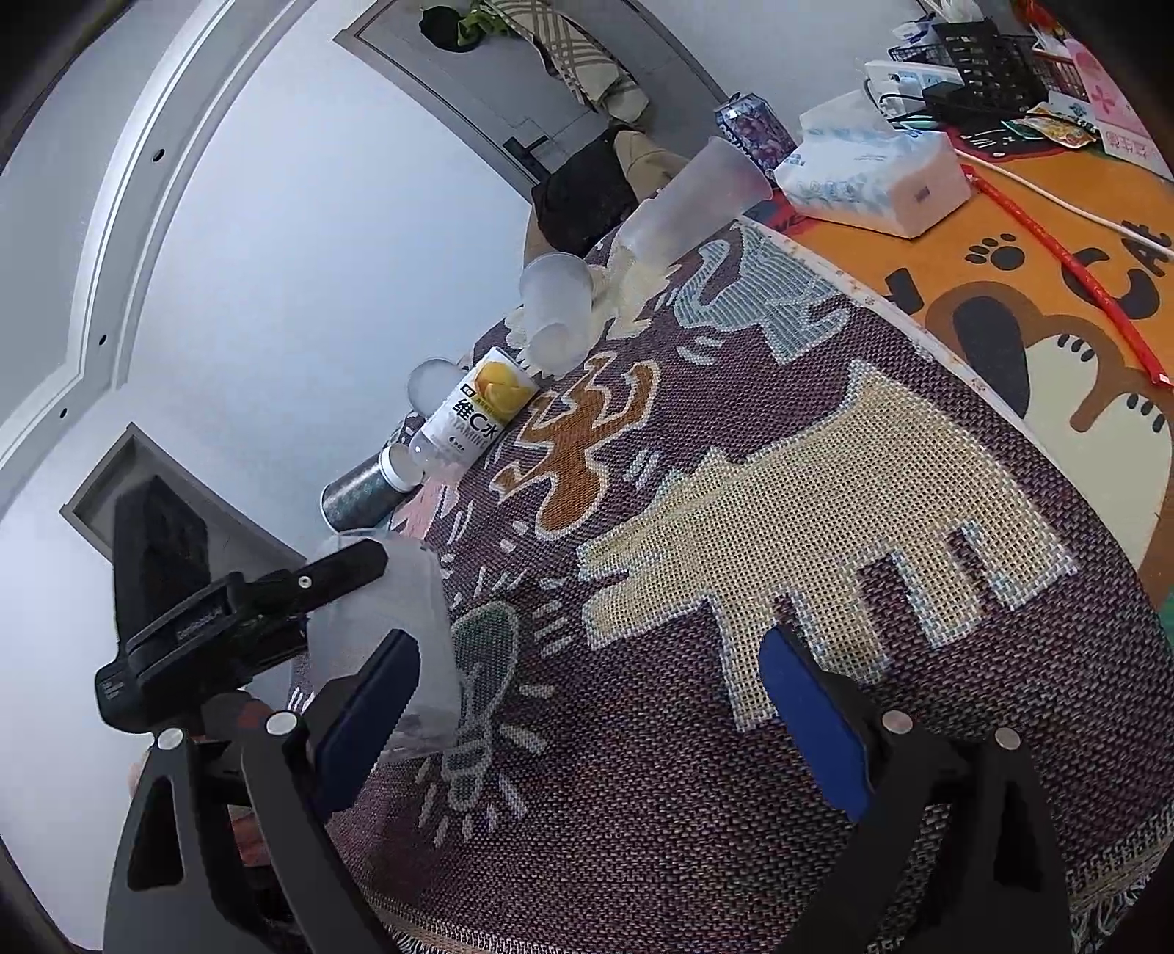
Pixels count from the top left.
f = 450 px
Pushing the tissue pack away from the labelled plastic bottle at pixel (495, 389): left or right, camera view?
right
Suppose a leash fixed at the camera lets a toy go as far as the tissue pack at most. Could the toy get to the labelled plastic bottle at pixel (495, 389)?
no
Taking error as where the robot ended minus where it should be, in image x increasing rightward: if it should be at the labelled plastic bottle at pixel (495, 389) but ended at the tissue pack, is the error positive or negative?
positive
If an ultrasonic sensor beside the lens pinged both, which echo would return first: the tissue pack or the labelled plastic bottle at pixel (495, 389)?
the tissue pack
Sorting the labelled plastic bottle at pixel (495, 389) and the tissue pack by pixel row counted from the top, largest first, which ends up first in the list: the tissue pack or the labelled plastic bottle at pixel (495, 389)?
the labelled plastic bottle
